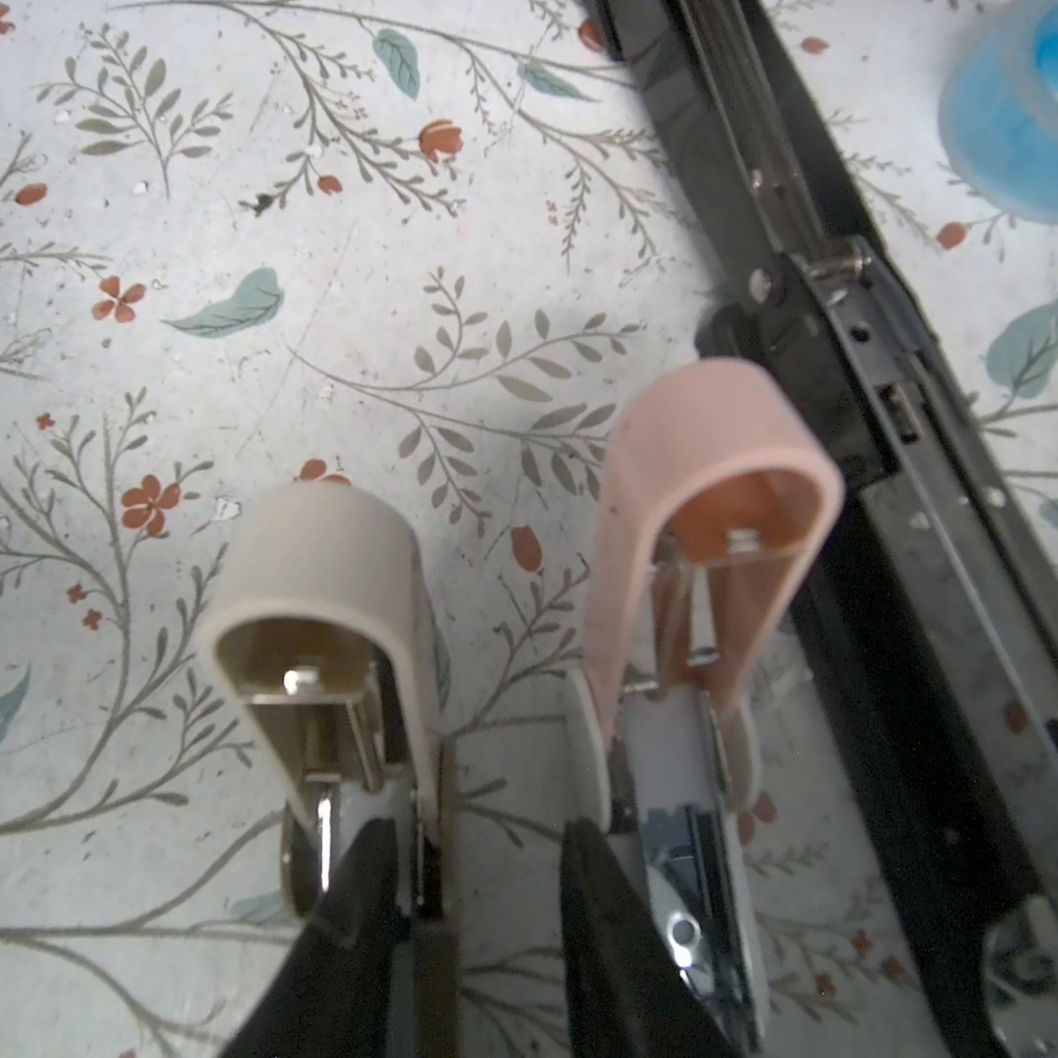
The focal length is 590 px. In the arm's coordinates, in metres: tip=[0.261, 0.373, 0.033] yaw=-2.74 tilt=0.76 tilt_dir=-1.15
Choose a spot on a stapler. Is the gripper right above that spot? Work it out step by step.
Stapler: pixel (738, 497)
Going straight down, the gripper lands at: (477, 825)
Offset right in the picture ≈ 0.030 m
Offset up in the picture ≈ 0.040 m
Picture right, in the arm's axes = (cos(yaw), sin(yaw)) = (cos(-2.74), sin(-2.74)) = (-0.920, -0.391)
Picture up, in the arm's axes = (-sin(yaw), cos(yaw)) = (0.391, -0.920)
Move = offset right × picture right + offset up × picture up = 0.030 × (-0.920, -0.391) + 0.040 × (0.391, -0.920) = (-0.012, -0.049) m
Target = tip + move = (0.261, 0.373) + (-0.012, -0.049) = (0.249, 0.324) m
Length of the move = √((-0.012)² + (-0.049)²) = 0.050 m
Lined up (within 0.02 m)? 0.050 ≥ 0.02, so no
